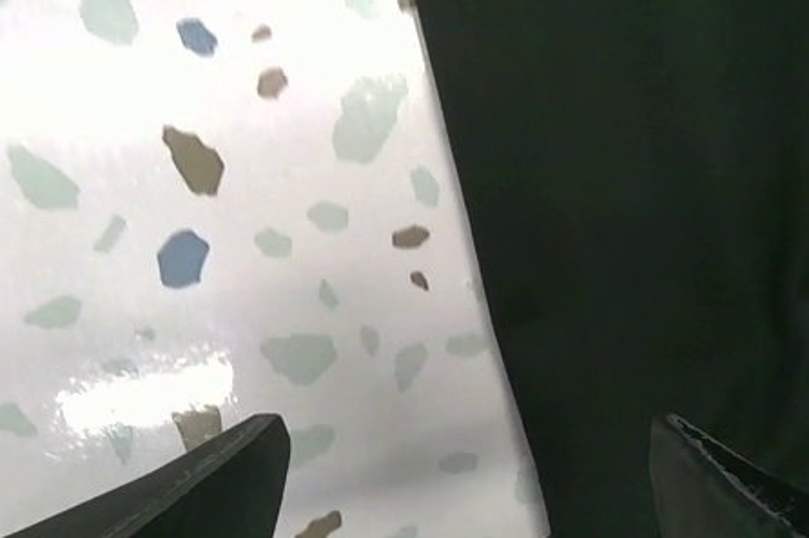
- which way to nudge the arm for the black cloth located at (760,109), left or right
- right
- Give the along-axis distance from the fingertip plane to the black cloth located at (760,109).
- 0.099 meters
